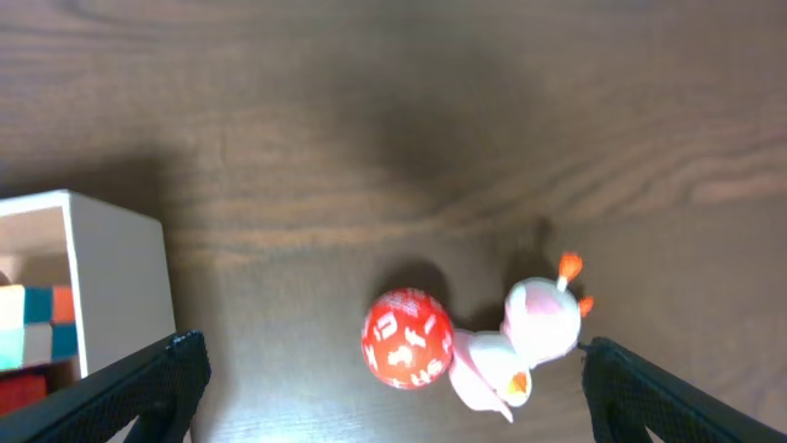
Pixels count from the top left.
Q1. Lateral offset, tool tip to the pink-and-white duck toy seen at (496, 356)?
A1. right by 7.1 cm

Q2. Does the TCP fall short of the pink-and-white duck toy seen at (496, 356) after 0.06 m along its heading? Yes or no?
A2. yes

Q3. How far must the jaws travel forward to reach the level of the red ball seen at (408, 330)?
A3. 12.7 cm

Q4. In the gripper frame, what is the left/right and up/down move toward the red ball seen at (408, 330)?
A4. right by 1.1 cm, then down by 9.5 cm

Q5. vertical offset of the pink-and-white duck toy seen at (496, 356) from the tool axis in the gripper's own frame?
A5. down by 12.4 cm

